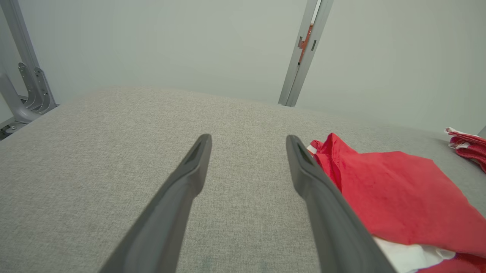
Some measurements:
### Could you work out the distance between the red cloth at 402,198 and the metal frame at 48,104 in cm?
115.2

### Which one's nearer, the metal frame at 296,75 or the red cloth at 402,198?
red cloth

